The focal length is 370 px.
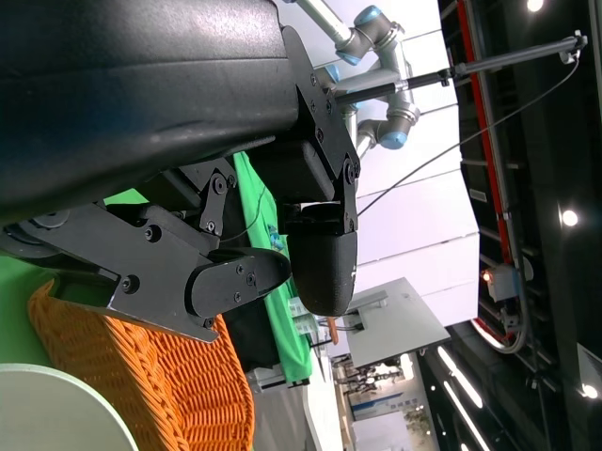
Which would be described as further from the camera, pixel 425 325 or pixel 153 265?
pixel 425 325

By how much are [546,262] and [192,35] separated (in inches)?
160.62

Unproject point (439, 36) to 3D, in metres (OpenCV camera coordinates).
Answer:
(0.631, -0.904, 1.733)

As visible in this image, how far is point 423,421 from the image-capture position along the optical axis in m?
4.61

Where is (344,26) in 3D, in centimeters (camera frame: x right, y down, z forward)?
(15.8, -83.4, 152.8)

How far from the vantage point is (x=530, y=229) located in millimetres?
3740

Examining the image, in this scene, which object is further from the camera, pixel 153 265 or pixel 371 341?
pixel 371 341

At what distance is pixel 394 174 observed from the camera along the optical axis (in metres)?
2.02

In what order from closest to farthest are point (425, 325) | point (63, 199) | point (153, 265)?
1. point (63, 199)
2. point (153, 265)
3. point (425, 325)

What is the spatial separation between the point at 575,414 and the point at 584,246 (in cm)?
187.2

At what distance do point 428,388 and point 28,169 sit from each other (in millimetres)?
5333

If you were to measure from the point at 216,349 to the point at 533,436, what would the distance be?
5160mm

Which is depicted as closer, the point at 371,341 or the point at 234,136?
the point at 234,136

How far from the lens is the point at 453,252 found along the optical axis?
7.205 ft

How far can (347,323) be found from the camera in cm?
155.4

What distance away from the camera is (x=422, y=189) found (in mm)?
2052

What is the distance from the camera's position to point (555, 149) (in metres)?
2.88

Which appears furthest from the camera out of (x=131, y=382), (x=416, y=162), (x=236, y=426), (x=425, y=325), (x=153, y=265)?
(x=416, y=162)

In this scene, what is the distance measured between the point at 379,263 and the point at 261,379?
134.9 centimetres

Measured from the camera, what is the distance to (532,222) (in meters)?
3.65

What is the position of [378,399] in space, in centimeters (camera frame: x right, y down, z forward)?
(88.9, 215.0, 453.9)

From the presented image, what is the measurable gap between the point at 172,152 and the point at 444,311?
8.311 feet

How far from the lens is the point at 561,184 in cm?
295.5
